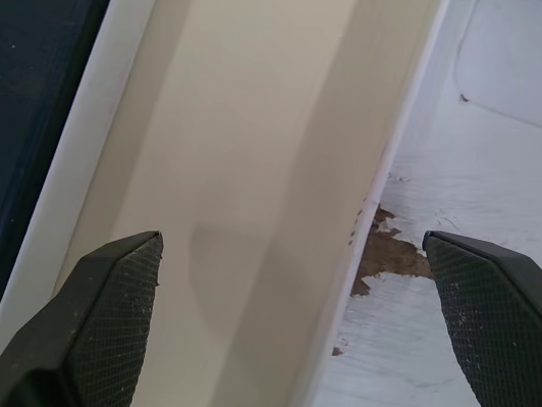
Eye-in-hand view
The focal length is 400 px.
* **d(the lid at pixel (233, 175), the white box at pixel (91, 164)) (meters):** 0.041
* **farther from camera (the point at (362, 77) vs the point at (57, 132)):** point at (362, 77)
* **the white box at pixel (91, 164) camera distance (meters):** 0.112
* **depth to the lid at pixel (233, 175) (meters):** 0.121
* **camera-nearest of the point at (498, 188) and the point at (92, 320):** point at (92, 320)
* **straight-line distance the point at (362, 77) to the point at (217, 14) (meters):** 0.050
